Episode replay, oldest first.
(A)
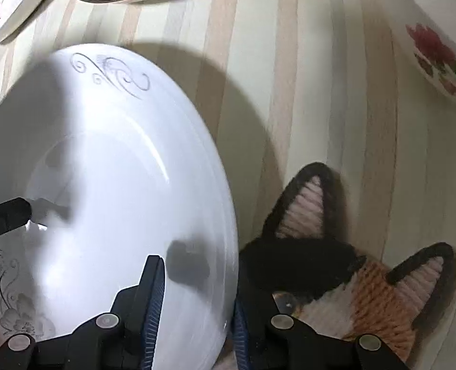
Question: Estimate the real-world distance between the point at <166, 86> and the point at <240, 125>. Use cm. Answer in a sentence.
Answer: Measured point to point, the point at <166, 86> and the point at <240, 125> are 4.0 cm apart.

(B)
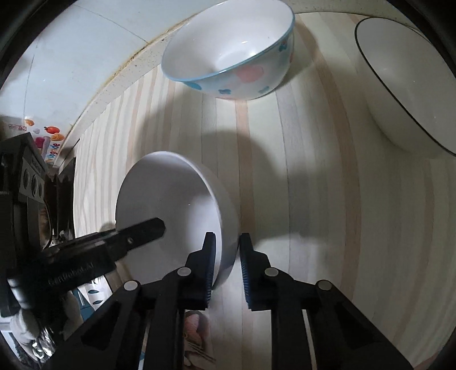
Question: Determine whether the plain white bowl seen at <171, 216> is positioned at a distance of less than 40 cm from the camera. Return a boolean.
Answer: true

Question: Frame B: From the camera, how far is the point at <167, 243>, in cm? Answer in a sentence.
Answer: The distance between the lens and the point at <167, 243> is 15.8 cm.

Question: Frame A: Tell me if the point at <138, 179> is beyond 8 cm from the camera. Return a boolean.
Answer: true

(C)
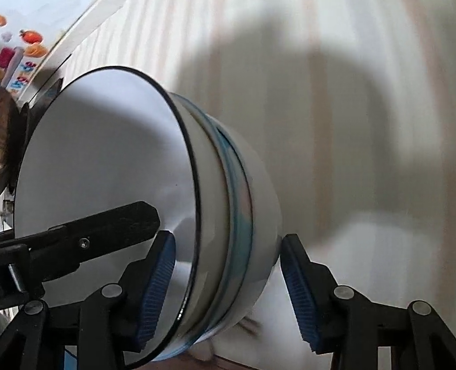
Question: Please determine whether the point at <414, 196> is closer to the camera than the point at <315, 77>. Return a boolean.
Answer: true

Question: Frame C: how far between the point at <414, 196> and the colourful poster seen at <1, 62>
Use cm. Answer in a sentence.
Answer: Measured in 3D, the distance from the point at <414, 196> to the colourful poster seen at <1, 62> is 88.5 cm.

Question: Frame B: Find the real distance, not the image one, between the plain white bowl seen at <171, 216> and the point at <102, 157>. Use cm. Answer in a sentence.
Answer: The straight-line distance between the plain white bowl seen at <171, 216> and the point at <102, 157> is 23.8 cm.

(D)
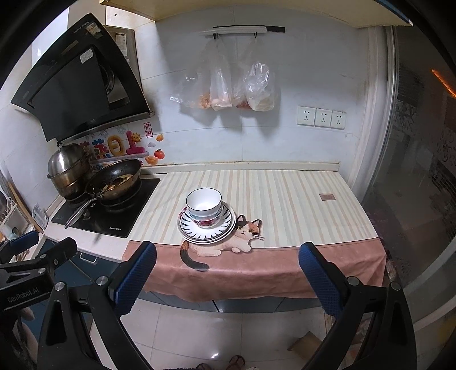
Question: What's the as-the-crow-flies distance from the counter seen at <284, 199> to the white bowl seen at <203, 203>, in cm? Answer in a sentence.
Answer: Going straight from the counter seen at <284, 199> to the white bowl seen at <203, 203> covers 34.5 cm.

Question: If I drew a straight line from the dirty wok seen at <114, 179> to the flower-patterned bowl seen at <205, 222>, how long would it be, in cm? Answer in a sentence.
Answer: The vector from the dirty wok seen at <114, 179> to the flower-patterned bowl seen at <205, 222> has a length of 57.8 cm.

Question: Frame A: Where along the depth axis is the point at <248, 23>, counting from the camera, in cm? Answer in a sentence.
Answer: The range from the camera to the point at <248, 23> is 13.2 cm.

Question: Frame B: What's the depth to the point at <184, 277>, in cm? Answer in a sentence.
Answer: The camera is separated from the point at <184, 277> by 7.2 cm.

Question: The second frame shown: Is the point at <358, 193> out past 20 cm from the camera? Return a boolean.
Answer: false

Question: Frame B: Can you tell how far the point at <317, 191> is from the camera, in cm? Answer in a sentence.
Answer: The point at <317, 191> has a depth from the camera of 11.5 cm.

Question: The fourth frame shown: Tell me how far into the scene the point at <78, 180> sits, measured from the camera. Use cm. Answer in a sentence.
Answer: The point at <78, 180> has a depth from the camera of 71.3 cm.

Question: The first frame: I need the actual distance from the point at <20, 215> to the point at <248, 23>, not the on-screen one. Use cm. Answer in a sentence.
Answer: The distance separating the point at <20, 215> and the point at <248, 23> is roughly 17.8 cm.

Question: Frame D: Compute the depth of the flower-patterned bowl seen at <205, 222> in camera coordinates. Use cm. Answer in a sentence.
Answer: The depth at the flower-patterned bowl seen at <205, 222> is 53.6 cm.

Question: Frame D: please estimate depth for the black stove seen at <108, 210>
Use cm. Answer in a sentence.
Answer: Seen from the camera, the black stove seen at <108, 210> lies at a depth of 70.2 cm.

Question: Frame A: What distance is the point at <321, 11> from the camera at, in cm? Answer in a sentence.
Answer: In camera coordinates, the point at <321, 11> has a depth of 12.0 cm.

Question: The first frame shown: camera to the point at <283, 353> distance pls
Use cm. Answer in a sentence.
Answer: The estimated depth of the point at <283, 353> from the camera is 7.0 cm.

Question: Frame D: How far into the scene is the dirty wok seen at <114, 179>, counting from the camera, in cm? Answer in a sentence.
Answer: The depth of the dirty wok seen at <114, 179> is 76.0 cm.

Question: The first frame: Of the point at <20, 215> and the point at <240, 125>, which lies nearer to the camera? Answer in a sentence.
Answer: Between the point at <20, 215> and the point at <240, 125>, the one more in the foreground is the point at <240, 125>.

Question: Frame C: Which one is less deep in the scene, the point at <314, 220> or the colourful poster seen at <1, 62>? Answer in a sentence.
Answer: The point at <314, 220> and the colourful poster seen at <1, 62> differ in depth, and the closer of them is the point at <314, 220>.

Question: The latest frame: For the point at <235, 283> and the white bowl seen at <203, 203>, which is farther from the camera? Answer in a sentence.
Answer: Between the point at <235, 283> and the white bowl seen at <203, 203>, the more distant from the lens is the white bowl seen at <203, 203>.

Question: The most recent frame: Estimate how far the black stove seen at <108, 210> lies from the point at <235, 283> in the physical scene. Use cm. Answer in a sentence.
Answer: The real-world distance between the point at <235, 283> and the black stove seen at <108, 210> is approximately 66.3 cm.

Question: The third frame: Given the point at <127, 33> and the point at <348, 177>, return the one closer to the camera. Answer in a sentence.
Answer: Comparing the point at <127, 33> and the point at <348, 177>, the smaller distance from the camera belongs to the point at <348, 177>.

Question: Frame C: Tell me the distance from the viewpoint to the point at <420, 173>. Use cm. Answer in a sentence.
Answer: Measured from the camera, the point at <420, 173> is 12.9 cm away.

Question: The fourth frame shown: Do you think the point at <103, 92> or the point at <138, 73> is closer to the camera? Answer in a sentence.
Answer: Comparing the point at <103, 92> and the point at <138, 73>, the smaller distance from the camera belongs to the point at <103, 92>.

